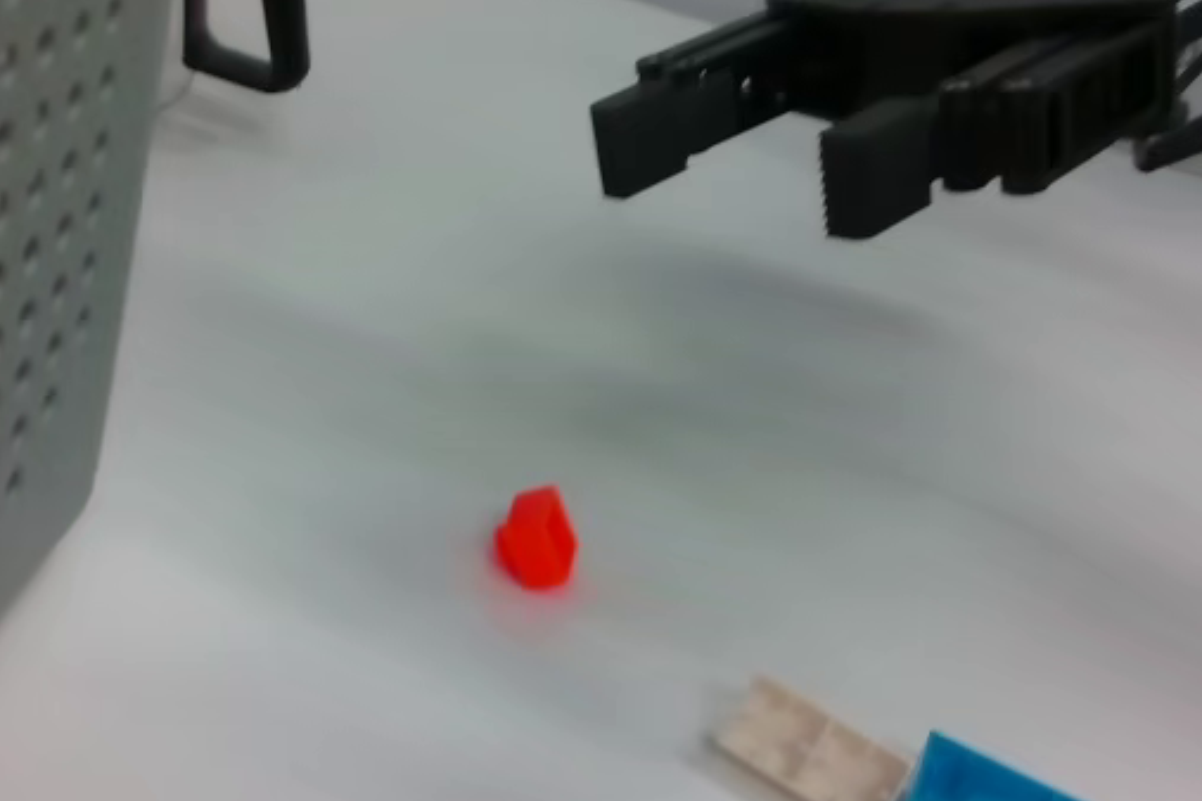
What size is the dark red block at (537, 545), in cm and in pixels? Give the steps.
Actual span: about 2.0 cm
Endpoints: (518, 497), (554, 587)
Apparent span = sqrt((554 - 518)^2 + (587 - 497)^2) = 97 px
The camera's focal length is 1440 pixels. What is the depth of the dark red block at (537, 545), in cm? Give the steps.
Depth = focal length * actual span / apparent span = 1440 * 2.0 / 97 = 29.7 cm
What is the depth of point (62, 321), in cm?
22.9
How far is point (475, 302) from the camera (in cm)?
41.2
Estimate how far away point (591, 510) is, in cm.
33.4
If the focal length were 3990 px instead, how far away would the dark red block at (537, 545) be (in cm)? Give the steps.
Depth = focal length * actual span / apparent span = 3990 * 2.0 / 97 = 82.3 cm
